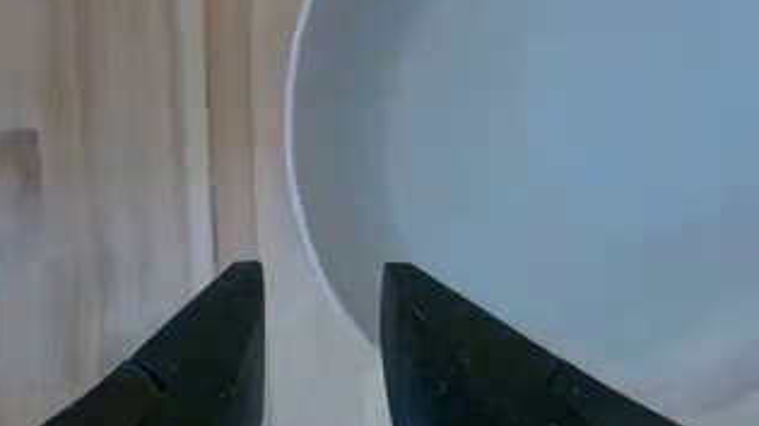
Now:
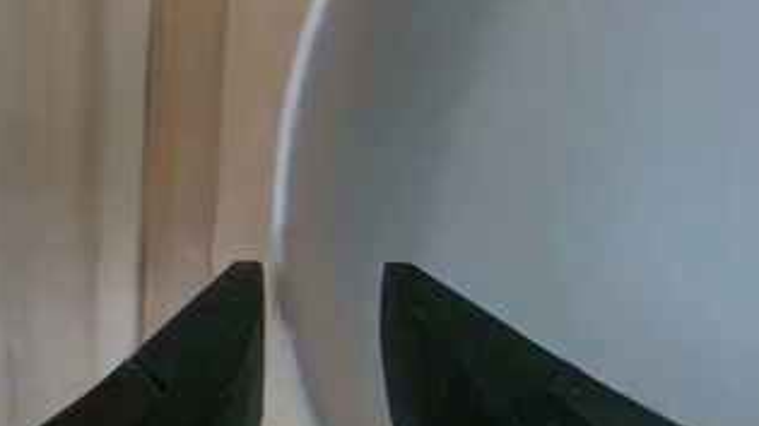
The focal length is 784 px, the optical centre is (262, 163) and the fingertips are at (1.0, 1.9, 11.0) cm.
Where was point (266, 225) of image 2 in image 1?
[284, 178]
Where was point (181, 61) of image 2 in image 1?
[225, 71]
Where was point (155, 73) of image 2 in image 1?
[210, 79]
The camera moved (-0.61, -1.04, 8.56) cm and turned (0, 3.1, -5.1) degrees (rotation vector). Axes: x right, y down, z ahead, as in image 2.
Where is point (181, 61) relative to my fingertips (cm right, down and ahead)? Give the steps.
Same point in image 1: (225, 71)
Lens distortion: small, but the point shifts too little to triangulate reliably
Estimated depth ≈ 12.7 cm
Right of the camera = (x - centre x) · depth / focal length = (181 - 262) · 12.7 / 784 = -1.3 cm
Down from the camera = (y - centre y) · depth / focal length = (61 - 163) · 12.7 / 784 = -1.7 cm
Offset = (right, down, depth) - fingertips = (-1.3, -1.7, 12.7) - (1.0, 1.9, 11.0) = (-2.3, -3.6, 1.7) cm
If I closed now, would that point be between the fingertips? no
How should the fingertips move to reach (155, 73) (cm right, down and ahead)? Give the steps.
Same point in image 1: (210, 79)
Lens distortion: small
With the camera's turn undone = (210, 79) rotated by (0, -3.1, 5.1) degrees = (175, 72)
Disparity in x = 175 - 155 = 20 px
Pixels from centre = 175 - 262 = -87 px
Depth = (focal length · move right - pixels from centre · move ahead) / disparity = (784 · (-0.61) - (-87) · 8.56) / 20 = (-478.24 - (-744.72)) / 20 = 266.48 / 20 = 13.3 cm
Right of the camera = (x - centre x) · depth / focal length = (155 - 262) · 13.3 / 784 = -1.8 cm
Down from the camera = (y - centre y) · depth / focal length = (73 - 163) · 13.3 / 784 = -1.5 cm
Offset = (right, down, depth) - fingertips = (-1.8, -1.5, 13.3) - (1.0, 1.9, 11.0) = (-2.8, -3.4, 2.3) cm
If I closed now, would that point be between the fingertips? no
